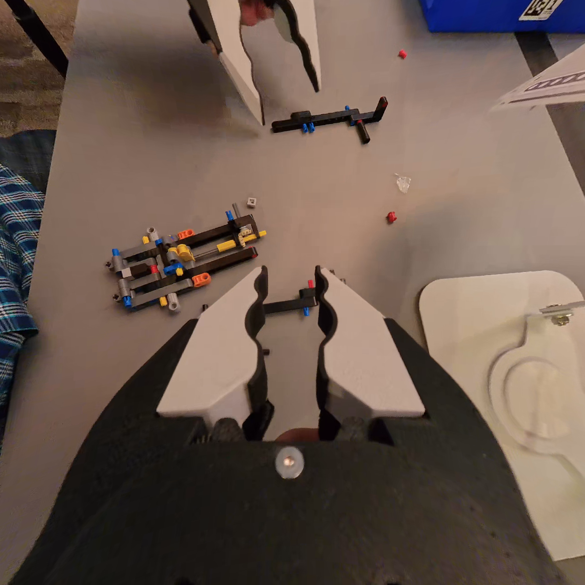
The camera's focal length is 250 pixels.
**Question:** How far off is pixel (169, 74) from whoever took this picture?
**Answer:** 0.287 metres

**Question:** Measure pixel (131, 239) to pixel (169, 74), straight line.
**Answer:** 0.210 metres

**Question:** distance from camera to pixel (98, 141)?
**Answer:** 0.259 metres

